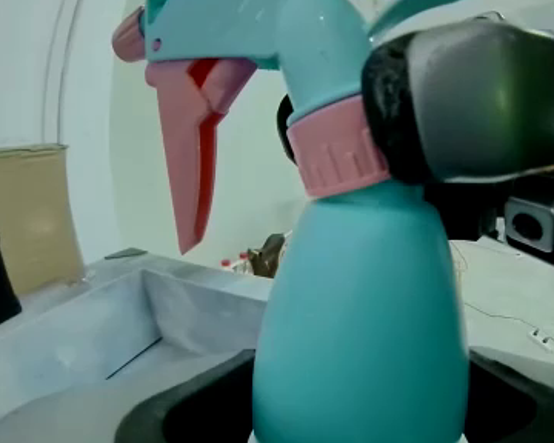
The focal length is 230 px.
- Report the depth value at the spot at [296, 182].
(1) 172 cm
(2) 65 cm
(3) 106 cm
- (1) 172 cm
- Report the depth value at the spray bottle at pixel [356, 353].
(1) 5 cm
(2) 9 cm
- (1) 5 cm
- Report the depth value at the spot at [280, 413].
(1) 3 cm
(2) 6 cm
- (2) 6 cm
